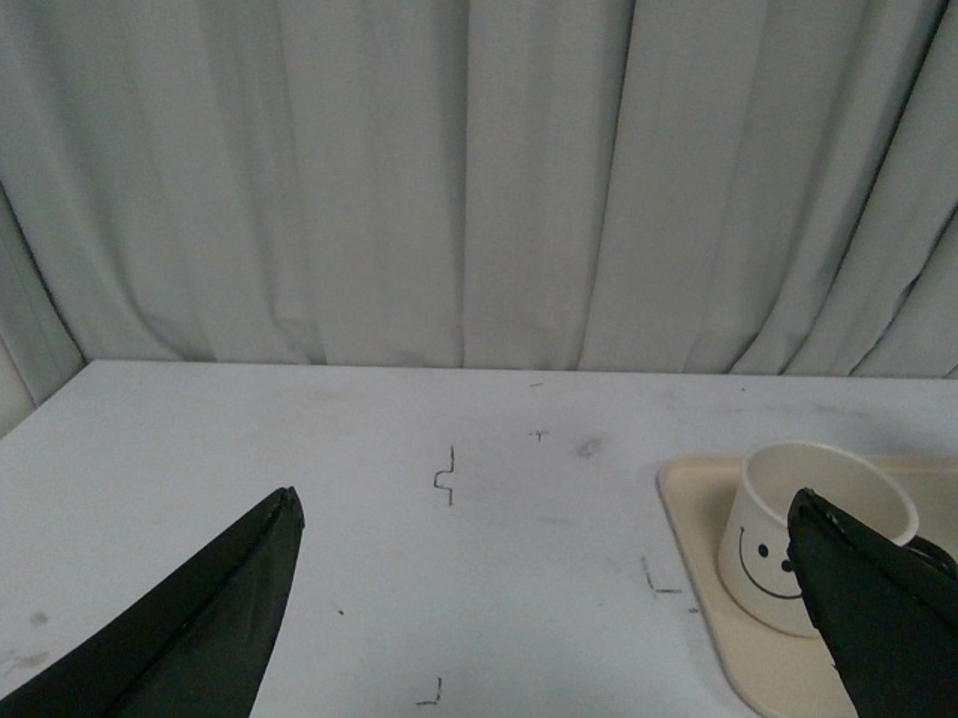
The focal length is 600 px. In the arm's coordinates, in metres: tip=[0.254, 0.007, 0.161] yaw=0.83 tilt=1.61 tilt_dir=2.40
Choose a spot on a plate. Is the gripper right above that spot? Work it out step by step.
Plate: pixel (690, 522)
Going straight down, the gripper lands: below the image
Gap right in the image ≈ 0.157 m
Gap up in the image ≈ 0.258 m
Image right, in the arm's axes = (cos(yaw), sin(yaw)) = (cos(0.83), sin(0.83)) = (0.675, 0.738)
Image up, in the arm's axes = (-sin(yaw), cos(yaw)) = (-0.738, 0.675)
Move = gap right × image right + gap up × image up = 0.157 × (0.675, 0.738) + 0.258 × (-0.738, 0.675) = (-0.084, 0.290) m
New position = tip + move = (0.254, 0.007) + (-0.084, 0.290) = (0.170, 0.297) m
Distance to move = √((-0.084)² + 0.290²) = 0.302 m
Lined up (within 0.02 m)? 0.302 ≥ 0.02, so no
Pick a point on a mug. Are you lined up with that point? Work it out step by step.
Mug: pixel (764, 554)
Going straight down, the gripper lands: below the image
Gap right in the image ≈ 0.162 m
Gap up in the image ≈ 0.174 m
Image right, in the arm's axes = (cos(yaw), sin(yaw)) = (cos(0.83), sin(0.83)) = (0.675, 0.738)
Image up, in the arm's axes = (-sin(yaw), cos(yaw)) = (-0.738, 0.675)
Move = gap right × image right + gap up × image up = 0.162 × (0.675, 0.738) + 0.174 × (-0.738, 0.675) = (-0.019, 0.237) m
New position = tip + move = (0.254, 0.007) + (-0.019, 0.237) = (0.235, 0.244) m
Distance to move = √((-0.019)² + 0.237²) = 0.238 m
Lined up (within 0.02 m)? 0.238 ≥ 0.02, so no
